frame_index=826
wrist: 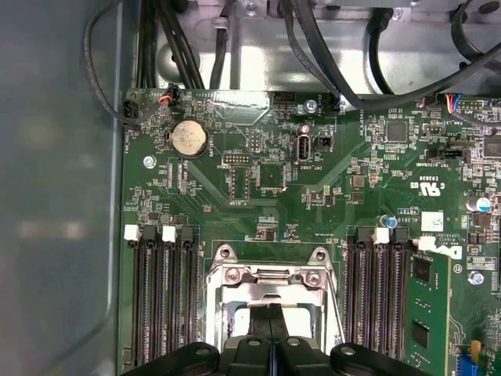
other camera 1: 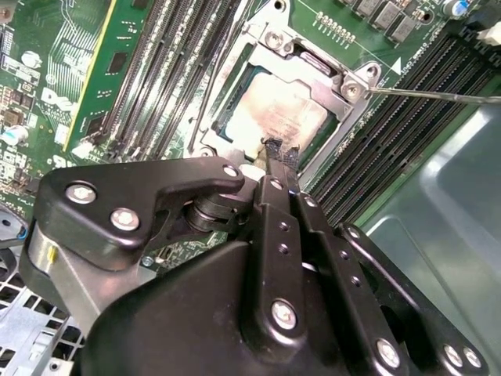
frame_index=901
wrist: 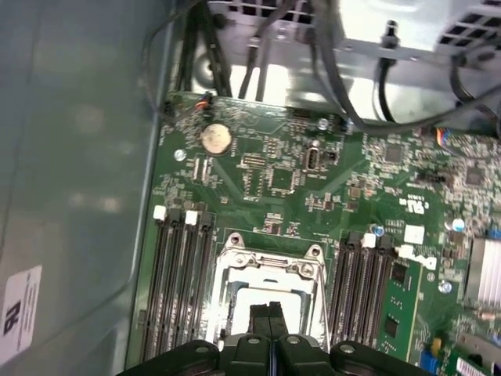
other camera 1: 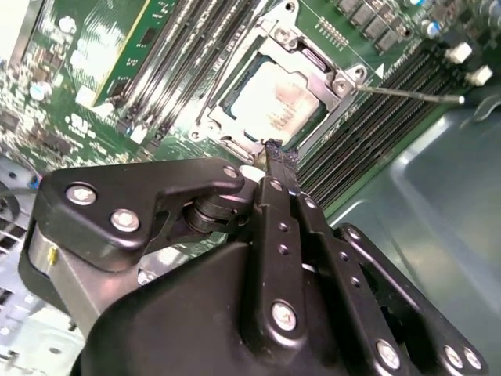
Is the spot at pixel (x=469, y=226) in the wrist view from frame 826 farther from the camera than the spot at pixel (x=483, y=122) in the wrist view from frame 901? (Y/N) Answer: N.
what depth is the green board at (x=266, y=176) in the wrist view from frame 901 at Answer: 0.214 m.
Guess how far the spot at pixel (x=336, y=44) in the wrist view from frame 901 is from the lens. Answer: 0.142 m.
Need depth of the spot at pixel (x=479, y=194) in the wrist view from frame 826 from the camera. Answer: 0.182 m.
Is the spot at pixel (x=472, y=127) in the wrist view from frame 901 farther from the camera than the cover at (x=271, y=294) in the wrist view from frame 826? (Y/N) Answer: Y.
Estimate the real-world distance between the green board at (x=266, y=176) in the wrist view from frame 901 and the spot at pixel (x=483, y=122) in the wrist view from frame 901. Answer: 0.163 m.
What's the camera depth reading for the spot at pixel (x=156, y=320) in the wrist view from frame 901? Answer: 0.211 m.
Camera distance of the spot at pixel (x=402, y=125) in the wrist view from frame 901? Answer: 0.207 m.
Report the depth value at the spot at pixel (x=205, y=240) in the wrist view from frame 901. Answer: 0.211 m.
